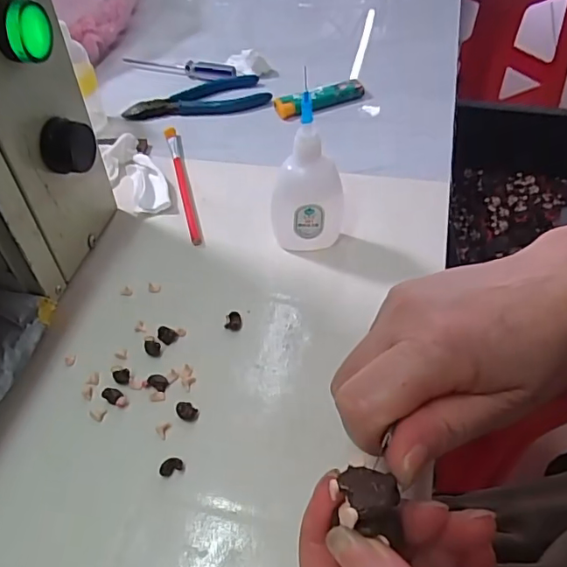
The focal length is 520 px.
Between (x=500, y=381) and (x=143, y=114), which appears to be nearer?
(x=500, y=381)

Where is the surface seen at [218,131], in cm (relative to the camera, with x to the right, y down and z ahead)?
(-5.6, -12.9, 45.3)

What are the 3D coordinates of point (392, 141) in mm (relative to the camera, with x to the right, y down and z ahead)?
(85, -112, 431)

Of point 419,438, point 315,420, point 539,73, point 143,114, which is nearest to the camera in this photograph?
point 419,438

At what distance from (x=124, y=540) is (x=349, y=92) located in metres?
0.393

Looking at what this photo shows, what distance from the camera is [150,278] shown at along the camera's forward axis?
0.336 metres

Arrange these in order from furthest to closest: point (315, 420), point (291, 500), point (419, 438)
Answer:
point (315, 420)
point (291, 500)
point (419, 438)

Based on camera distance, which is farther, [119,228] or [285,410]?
[119,228]

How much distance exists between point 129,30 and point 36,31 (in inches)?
15.43

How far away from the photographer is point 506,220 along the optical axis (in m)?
0.778

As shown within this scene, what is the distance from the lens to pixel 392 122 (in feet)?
1.460

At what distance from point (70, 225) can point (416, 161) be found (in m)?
0.257

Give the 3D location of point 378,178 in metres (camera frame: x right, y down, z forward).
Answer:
(0.070, -0.078, 0.404)

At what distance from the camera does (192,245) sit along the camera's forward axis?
358 millimetres

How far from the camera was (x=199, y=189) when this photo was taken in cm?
40.0

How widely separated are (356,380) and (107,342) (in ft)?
0.539

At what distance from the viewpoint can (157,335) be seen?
30.3 centimetres

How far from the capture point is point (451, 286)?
0.223 metres

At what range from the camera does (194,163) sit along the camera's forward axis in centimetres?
42.1

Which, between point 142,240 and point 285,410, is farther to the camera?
point 142,240

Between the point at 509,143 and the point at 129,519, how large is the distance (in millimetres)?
800

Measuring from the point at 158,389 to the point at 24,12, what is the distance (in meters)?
0.198

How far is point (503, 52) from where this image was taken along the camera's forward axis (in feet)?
4.983
